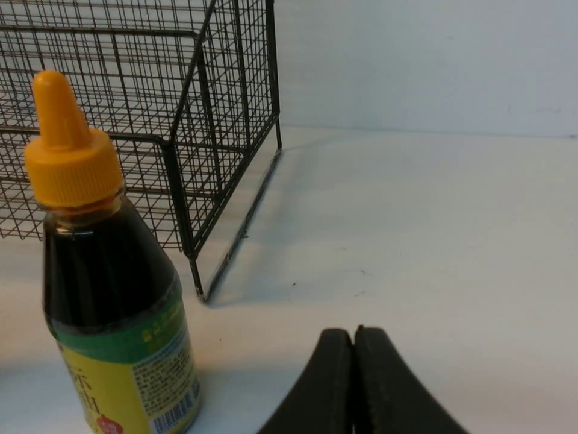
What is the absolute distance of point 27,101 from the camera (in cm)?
66.1

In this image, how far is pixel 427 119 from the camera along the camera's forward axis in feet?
1.831

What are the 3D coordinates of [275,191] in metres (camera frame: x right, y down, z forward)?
(-0.012, -0.022, 0.484)

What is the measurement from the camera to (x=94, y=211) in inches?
8.34

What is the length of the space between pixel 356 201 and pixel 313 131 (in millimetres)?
153

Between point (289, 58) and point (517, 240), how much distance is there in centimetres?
29.6

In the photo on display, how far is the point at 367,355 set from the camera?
3.87 inches

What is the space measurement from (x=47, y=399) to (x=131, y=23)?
1.317ft

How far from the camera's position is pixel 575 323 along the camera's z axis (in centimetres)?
32.2

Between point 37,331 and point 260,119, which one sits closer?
point 37,331

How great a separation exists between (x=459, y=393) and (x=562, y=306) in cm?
10.2

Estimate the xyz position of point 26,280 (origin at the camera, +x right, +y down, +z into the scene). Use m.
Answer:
(-0.185, 0.045, 0.405)

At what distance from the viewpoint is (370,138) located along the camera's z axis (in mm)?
562

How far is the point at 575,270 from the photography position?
0.362m

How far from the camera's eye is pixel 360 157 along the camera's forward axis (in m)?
0.529

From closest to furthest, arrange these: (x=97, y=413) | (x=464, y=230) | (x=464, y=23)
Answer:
(x=97, y=413) < (x=464, y=230) < (x=464, y=23)

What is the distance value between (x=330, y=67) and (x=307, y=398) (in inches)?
19.82

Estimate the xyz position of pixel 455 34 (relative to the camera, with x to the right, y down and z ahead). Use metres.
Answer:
(0.155, -0.170, 0.504)

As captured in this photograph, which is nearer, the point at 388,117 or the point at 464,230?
the point at 464,230

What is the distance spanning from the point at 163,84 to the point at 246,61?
15.4 centimetres

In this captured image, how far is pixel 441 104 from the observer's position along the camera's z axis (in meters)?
0.545

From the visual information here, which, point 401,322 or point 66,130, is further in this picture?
point 401,322

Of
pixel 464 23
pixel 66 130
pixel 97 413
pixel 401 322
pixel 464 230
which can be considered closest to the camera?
pixel 66 130
